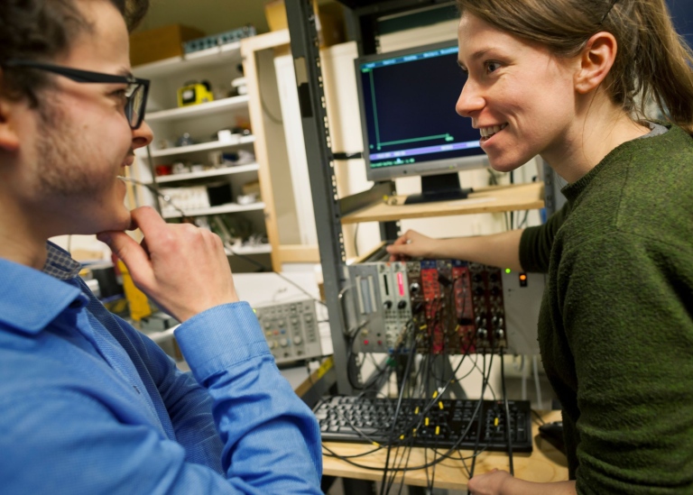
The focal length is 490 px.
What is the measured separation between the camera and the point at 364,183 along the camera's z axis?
325 centimetres

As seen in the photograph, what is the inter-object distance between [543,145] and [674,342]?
38 cm

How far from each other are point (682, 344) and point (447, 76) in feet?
3.97

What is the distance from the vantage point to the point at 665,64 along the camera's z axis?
858mm

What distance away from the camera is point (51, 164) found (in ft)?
1.87

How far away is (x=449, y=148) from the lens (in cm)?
164

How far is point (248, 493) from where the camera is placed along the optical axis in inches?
23.1

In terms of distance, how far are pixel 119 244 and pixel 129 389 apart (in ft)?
0.71

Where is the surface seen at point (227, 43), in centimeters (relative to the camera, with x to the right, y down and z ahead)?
(-88, -151, 366)

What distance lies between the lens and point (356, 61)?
1.64 m

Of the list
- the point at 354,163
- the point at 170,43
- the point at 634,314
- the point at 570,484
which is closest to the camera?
the point at 634,314

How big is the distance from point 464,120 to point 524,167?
118cm

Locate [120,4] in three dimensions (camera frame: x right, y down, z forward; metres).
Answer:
(-0.30, -0.32, 0.66)

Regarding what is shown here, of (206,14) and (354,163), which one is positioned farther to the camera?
(206,14)

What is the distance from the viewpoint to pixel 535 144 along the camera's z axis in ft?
2.76

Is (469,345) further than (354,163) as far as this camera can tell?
No

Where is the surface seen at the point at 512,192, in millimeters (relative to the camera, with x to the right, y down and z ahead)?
(510, -169, 1516)

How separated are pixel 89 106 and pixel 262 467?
485mm

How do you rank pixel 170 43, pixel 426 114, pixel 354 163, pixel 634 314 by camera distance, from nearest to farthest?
pixel 634 314 → pixel 426 114 → pixel 354 163 → pixel 170 43

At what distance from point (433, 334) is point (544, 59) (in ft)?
2.73

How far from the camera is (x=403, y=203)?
1.61 m

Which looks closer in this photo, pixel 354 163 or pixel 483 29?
pixel 483 29

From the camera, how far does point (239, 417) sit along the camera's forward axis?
635mm
